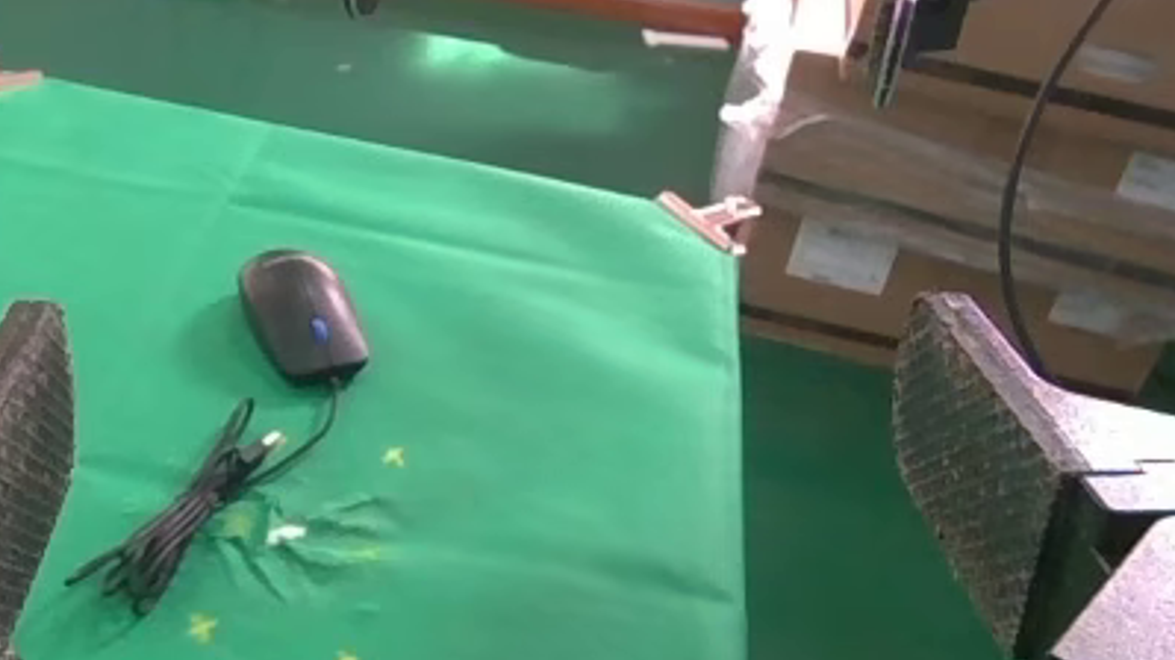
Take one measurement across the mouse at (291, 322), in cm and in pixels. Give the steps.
Actual size: about 5.7 cm
Endpoints: (256, 340), (348, 294)
Size in the image = sqrt((348 - 256)^2 + (340 - 294)^2) = 103 px
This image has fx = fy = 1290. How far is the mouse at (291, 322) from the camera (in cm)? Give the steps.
Distance from the camera = focal length * actual size / size in the image = 1290 * 5.7 / 103 = 71.4 cm
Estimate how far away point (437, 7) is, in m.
2.862
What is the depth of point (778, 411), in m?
1.829
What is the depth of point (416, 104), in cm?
249.7
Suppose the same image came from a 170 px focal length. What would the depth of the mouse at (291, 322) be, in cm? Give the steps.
Distance from the camera = focal length * actual size / size in the image = 170 * 5.7 / 103 = 9.4 cm
